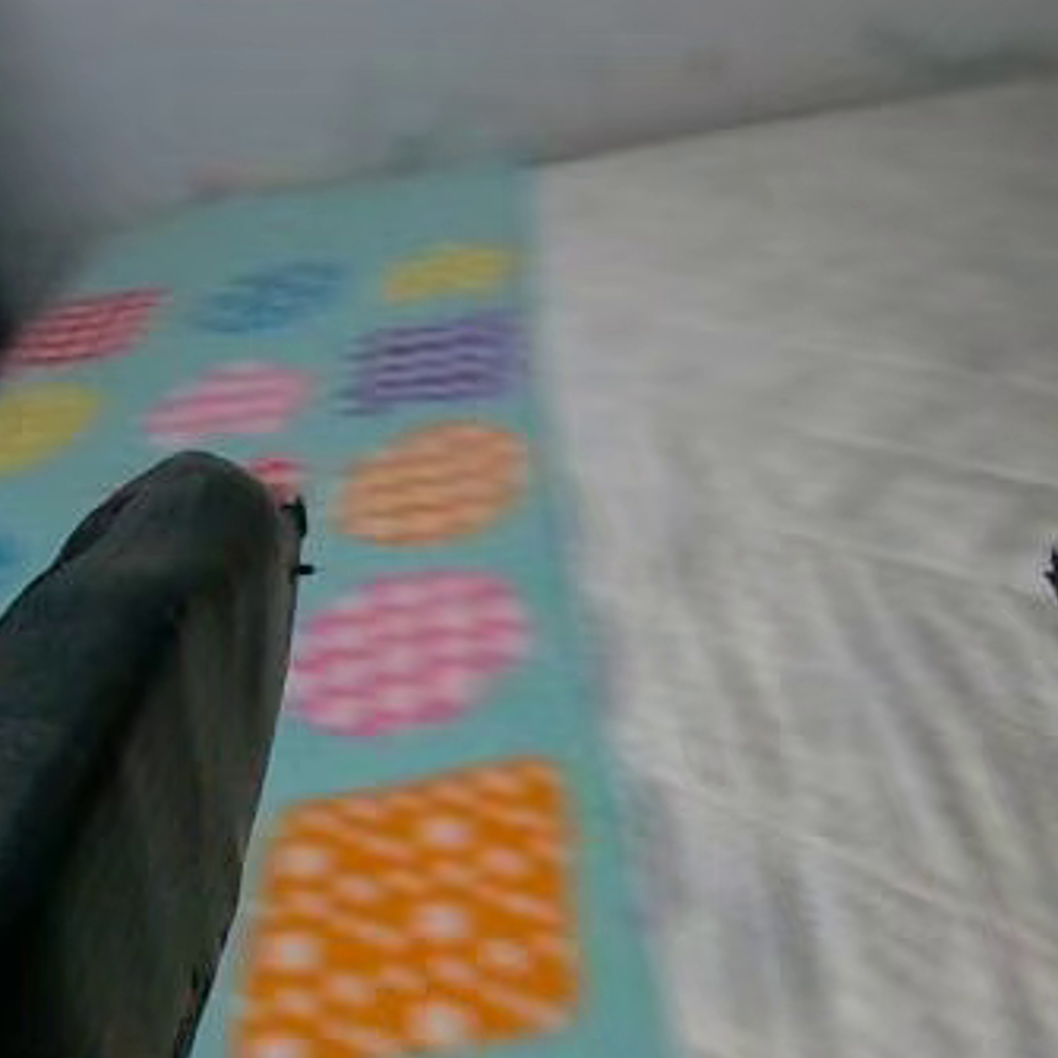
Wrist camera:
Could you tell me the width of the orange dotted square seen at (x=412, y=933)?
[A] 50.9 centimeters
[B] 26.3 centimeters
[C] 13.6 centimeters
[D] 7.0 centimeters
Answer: C
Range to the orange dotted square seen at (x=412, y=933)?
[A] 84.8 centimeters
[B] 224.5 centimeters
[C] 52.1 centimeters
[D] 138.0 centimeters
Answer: C
